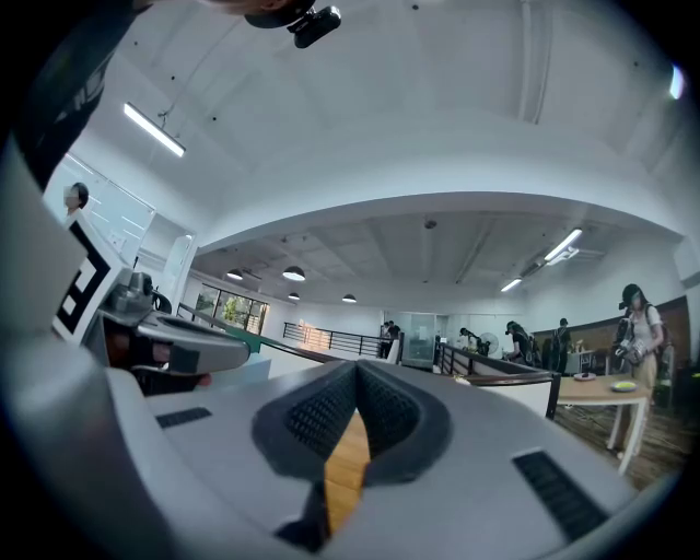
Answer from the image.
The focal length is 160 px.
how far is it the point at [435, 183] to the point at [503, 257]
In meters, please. 4.133 meters.
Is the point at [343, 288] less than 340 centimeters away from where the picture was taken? No.
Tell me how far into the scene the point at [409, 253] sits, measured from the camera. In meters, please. 4.413 meters.
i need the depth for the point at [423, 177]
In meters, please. 1.110 meters.
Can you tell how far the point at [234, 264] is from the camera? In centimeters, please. 478.2 centimeters.
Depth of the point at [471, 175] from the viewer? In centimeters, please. 96.7 centimeters.
